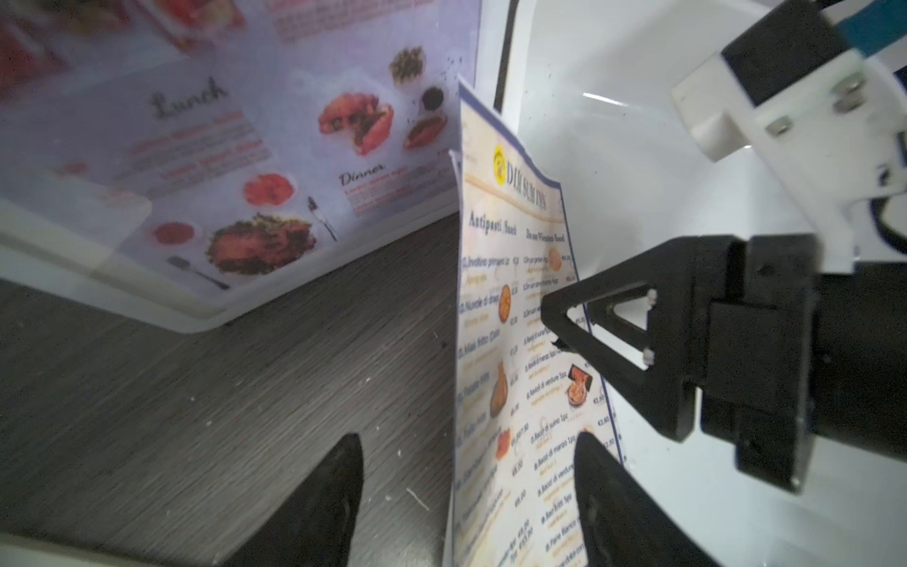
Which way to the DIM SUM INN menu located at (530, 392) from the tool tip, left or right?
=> right
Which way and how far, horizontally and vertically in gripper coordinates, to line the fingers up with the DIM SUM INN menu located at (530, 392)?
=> right 3.3 centimeters / down 3.0 centimeters
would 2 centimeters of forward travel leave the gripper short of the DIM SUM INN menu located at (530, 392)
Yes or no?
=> yes
